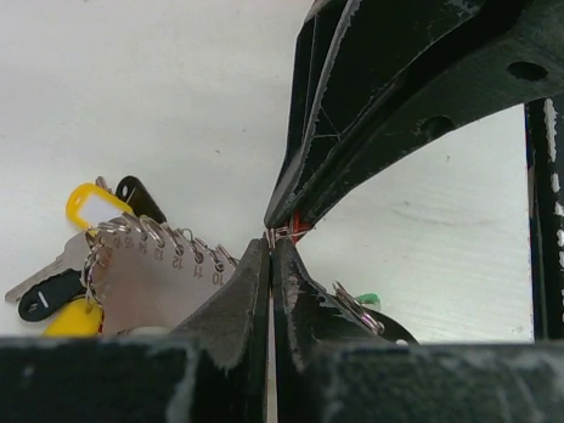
Would the black key seen at x=51, y=294 get closer to the centre if the camera's view shifted right?
A. no B. yes
Answer: A
Rejecting the object shown higher in the frame, which of the black key seen at x=51, y=294 or the yellow tag seen at x=92, y=206 would be chosen?
A. the black key B. the yellow tag
Answer: A
Which side of the photo is the black key seen at x=51, y=294 on, right or left?
A. right B. left
Answer: B
Suppose the yellow tag seen at x=92, y=206 is slid to the left in the camera's view while the gripper stays still. Relative to the gripper, is the yellow tag seen at x=92, y=206 moving away from it or toward it?
A. away from it B. toward it
Answer: A
With scissors working down from the picture's top, which of the black key seen at x=51, y=294 or the yellow tag seen at x=92, y=206 do they reach first?
A. the yellow tag B. the black key
Answer: A
